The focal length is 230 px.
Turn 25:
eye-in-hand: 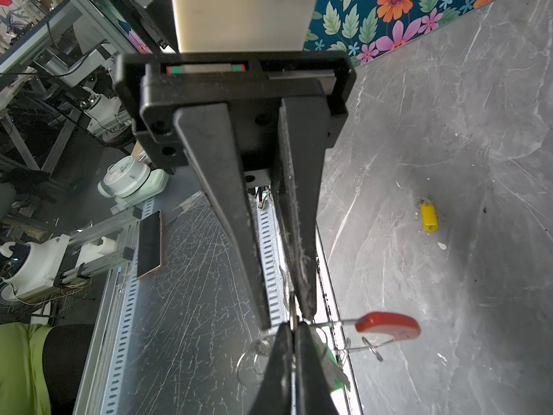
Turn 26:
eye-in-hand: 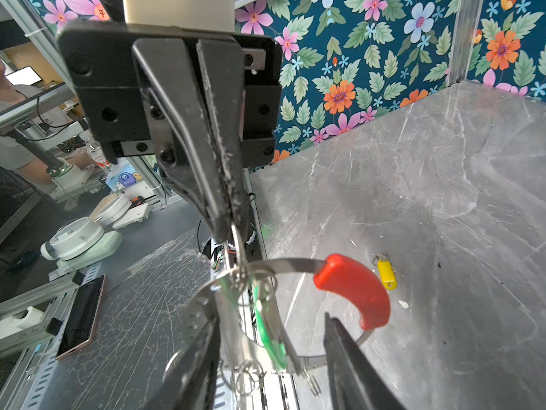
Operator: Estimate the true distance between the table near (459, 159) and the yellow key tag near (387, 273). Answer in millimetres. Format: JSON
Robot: {"answer_mm": 315}
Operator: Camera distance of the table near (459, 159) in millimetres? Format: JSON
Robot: {"answer_mm": 497}
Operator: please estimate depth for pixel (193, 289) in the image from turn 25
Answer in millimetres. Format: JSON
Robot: {"answer_mm": 525}
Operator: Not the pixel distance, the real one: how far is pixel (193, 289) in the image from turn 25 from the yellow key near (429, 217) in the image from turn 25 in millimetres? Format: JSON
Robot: {"answer_mm": 483}
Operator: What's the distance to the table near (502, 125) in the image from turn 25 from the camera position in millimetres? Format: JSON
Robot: {"answer_mm": 390}
